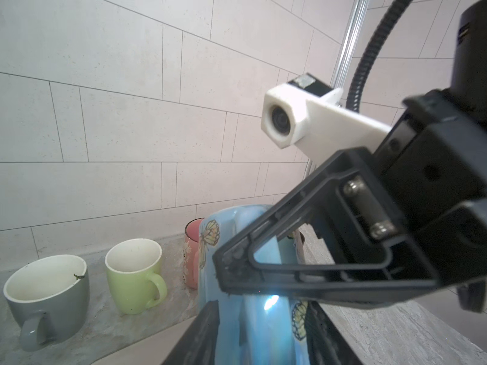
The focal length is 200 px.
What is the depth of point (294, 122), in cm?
13.3
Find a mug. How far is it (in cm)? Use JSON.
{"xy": [44, 320], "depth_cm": 26.2}
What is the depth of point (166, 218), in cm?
56.9
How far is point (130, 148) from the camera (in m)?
0.452
